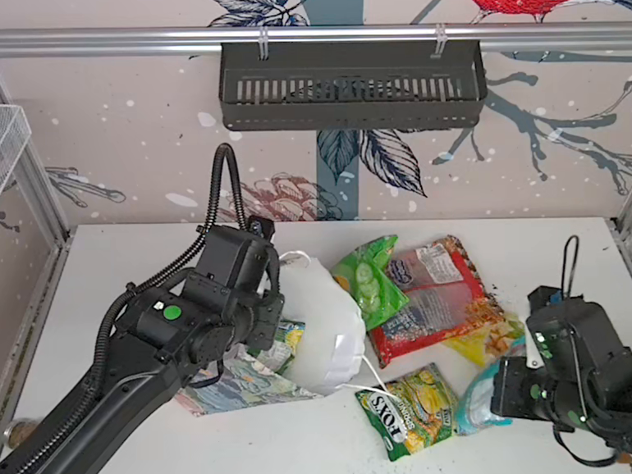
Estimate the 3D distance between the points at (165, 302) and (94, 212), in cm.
80.2
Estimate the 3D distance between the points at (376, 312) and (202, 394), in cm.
29.8
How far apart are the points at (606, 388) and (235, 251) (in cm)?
35.5
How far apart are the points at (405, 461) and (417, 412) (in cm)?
7.7
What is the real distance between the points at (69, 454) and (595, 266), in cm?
103.9
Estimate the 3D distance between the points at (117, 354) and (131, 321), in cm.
3.6
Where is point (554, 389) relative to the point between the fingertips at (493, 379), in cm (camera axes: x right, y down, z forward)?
1.5, -1.6, -15.2
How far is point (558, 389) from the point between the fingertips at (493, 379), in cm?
16.1
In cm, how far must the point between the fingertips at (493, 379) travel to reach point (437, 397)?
20.9
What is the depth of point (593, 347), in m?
0.526
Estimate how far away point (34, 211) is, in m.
1.203
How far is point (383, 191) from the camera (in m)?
1.226
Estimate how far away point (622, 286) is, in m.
1.135
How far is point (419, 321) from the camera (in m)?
1.009
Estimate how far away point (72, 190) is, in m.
1.210
